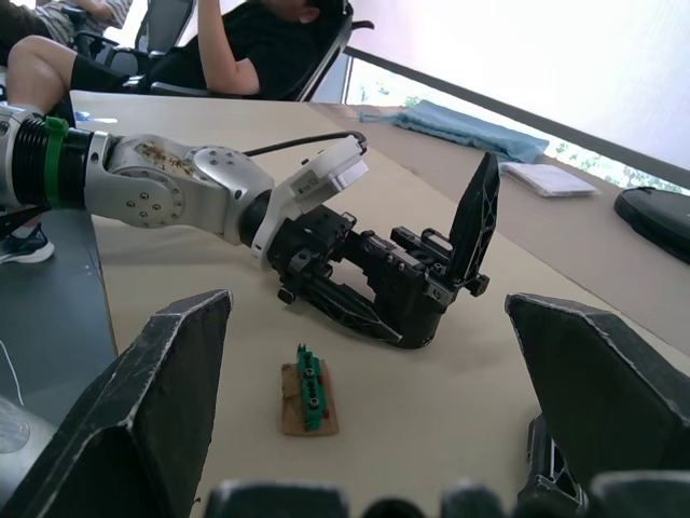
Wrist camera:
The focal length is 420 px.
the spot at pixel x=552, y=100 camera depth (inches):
37.6
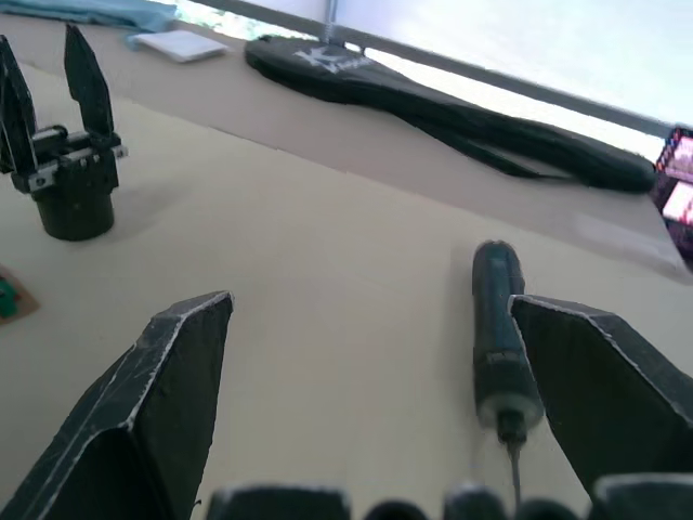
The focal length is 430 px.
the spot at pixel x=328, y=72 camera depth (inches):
25.0
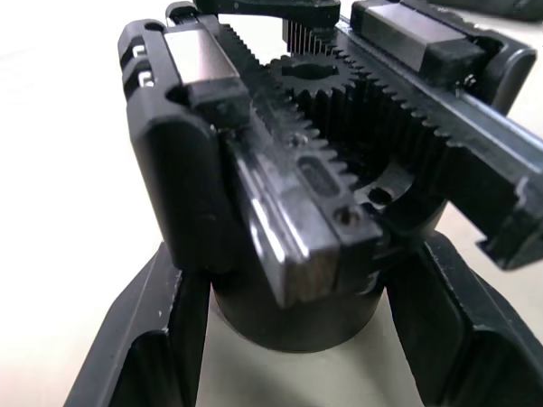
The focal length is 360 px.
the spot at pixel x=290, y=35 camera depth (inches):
3.1
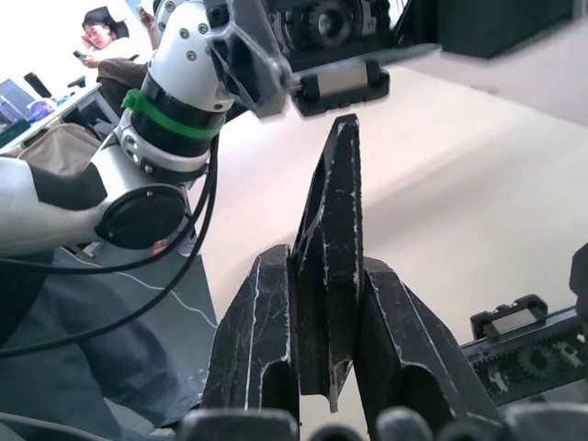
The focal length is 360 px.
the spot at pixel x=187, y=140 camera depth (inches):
9.7
